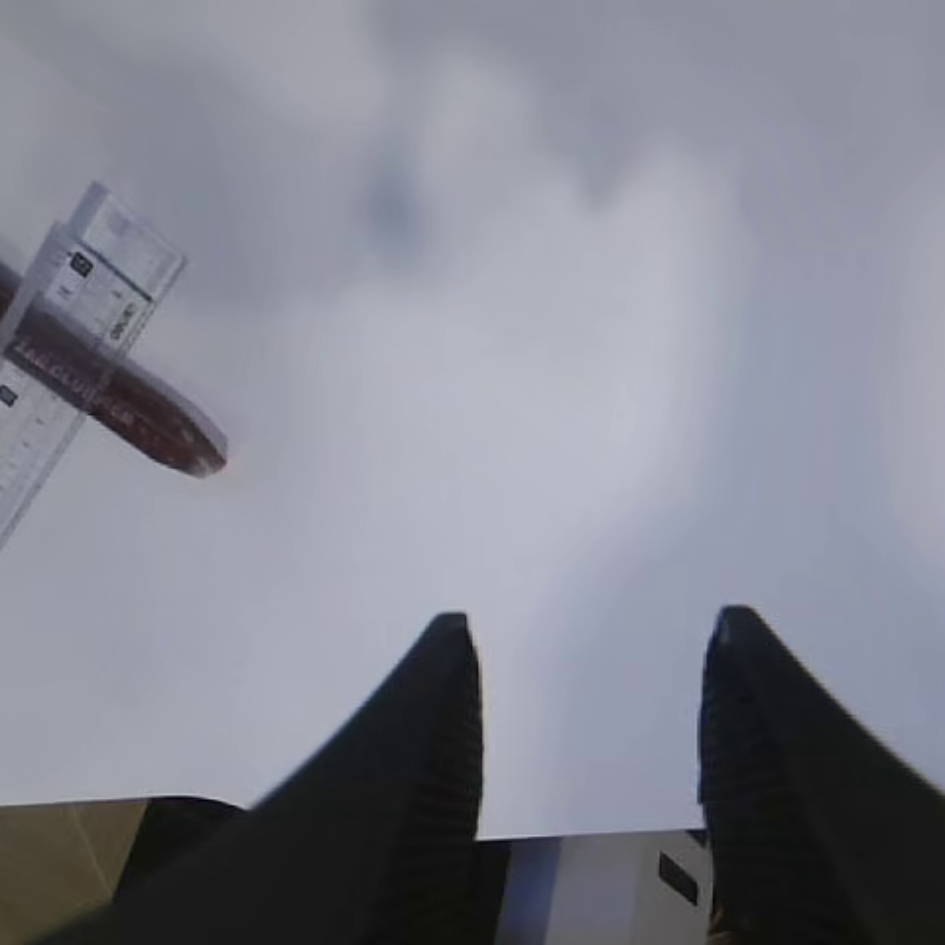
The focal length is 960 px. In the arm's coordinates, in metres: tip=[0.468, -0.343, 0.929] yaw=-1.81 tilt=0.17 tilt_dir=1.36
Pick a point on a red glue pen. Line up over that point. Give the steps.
Red glue pen: pixel (148, 418)
Spot straight below the gripper: (665, 319)
Gap right in the image ≈ -0.136 m
Gap up in the image ≈ -0.031 m
Image right, in the arm's axes = (cos(yaw), sin(yaw)) = (cos(-1.81), sin(-1.81)) = (-0.237, -0.972)
Image up, in the arm's axes = (-sin(yaw), cos(yaw)) = (0.972, -0.237)
Move = gap right · image right + gap up · image up = -0.136 · (-0.237, -0.972) + (-0.031) · (0.972, -0.237) = (0.002, 0.140) m
Goal = tip + move = (0.468, -0.343) + (0.002, 0.140) = (0.470, -0.203) m
Length of the move = √(0.002² + 0.140²) = 0.140 m
Lined up before moving (within 0.02 m)? 0.140 ≥ 0.02, so no
